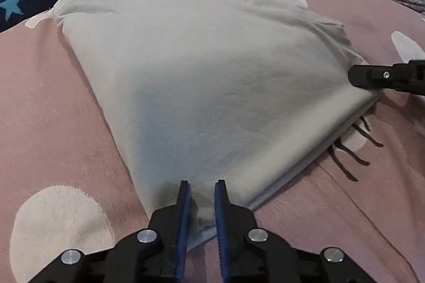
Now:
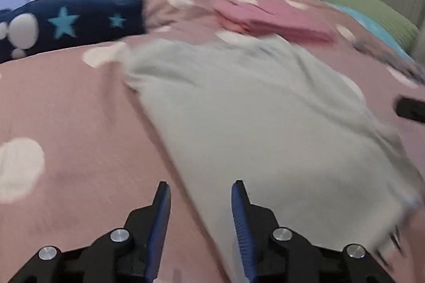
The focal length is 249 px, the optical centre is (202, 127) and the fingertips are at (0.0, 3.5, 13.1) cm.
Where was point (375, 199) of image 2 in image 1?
[323, 84]
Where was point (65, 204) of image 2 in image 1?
out of view
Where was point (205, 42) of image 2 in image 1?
out of view
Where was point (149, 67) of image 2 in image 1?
[74, 7]
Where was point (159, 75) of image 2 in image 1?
[82, 11]
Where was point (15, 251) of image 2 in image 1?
out of view
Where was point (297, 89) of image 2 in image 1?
out of view
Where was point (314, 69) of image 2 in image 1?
out of view
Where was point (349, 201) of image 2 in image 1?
[290, 87]
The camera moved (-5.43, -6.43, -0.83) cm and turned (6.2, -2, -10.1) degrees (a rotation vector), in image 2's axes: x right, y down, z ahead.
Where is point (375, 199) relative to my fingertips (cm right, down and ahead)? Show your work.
Match in image 1: (323, 84)
Lens distortion: too large to triangulate
Depth ~ 16.8 cm
Right of the camera ~ 14.7 cm
Down from the camera ~ 6.1 cm
From the fingertips = (right, down, depth) - fingertips = (14.7, 6.1, 16.8) - (0.0, 3.5, 13.1) = (14.7, 2.6, 3.7) cm
Between the fingers? no
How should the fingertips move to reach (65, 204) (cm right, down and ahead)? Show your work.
Match in image 1: out of view, so can't triangulate
Depth ~ 15.8 cm
Right of the camera ~ -10.2 cm
Down from the camera ~ 5.7 cm
From the fingertips = (right, down, depth) - fingertips = (-10.2, 5.7, 15.8) - (0.0, 3.5, 13.1) = (-10.2, 2.2, 2.7) cm
Between the fingers? no
